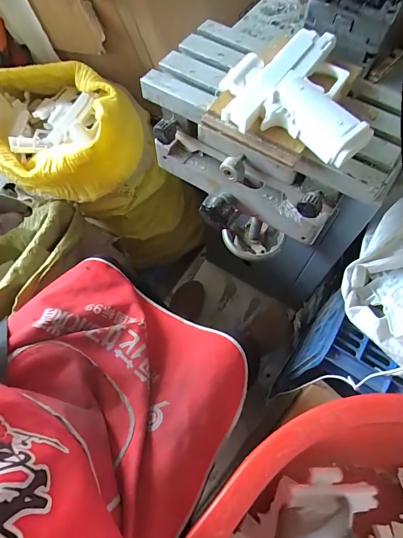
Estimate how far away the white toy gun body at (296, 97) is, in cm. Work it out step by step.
Opposite edges: (290, 38), (340, 167)
Actual span ≈ 11.6 cm
Apparent span = sqrt((340 - 290)^2 + (167 - 38)^2) = 138 px
Focal length ≈ 340 px
Distance from the camera = focal length * actual span / apparent span = 340 * 11.6 / 138 = 28.6 cm
